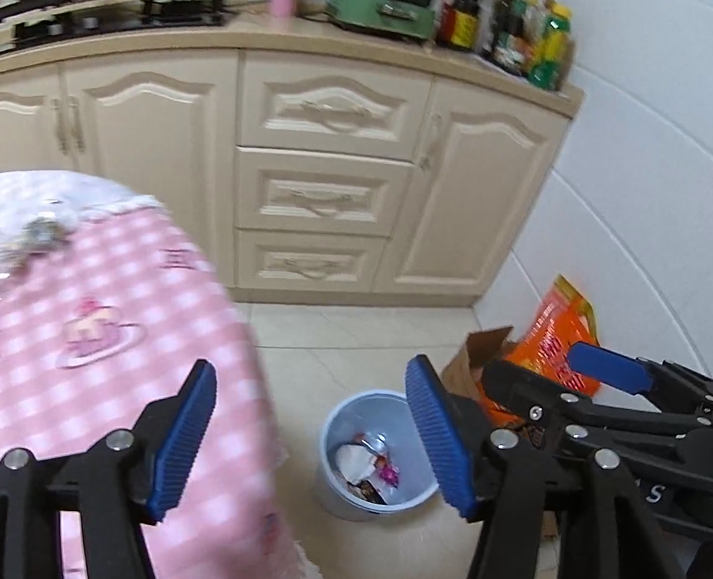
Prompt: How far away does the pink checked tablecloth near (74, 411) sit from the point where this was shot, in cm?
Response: approximately 15.1cm

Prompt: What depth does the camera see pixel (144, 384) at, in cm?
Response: approximately 17.6cm

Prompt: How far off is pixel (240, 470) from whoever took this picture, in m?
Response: approximately 0.160m

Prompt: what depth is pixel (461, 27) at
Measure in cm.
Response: approximately 84.0cm

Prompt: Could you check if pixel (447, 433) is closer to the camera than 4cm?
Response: no

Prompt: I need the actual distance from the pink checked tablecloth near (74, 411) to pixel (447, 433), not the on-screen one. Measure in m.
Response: approximately 0.185m

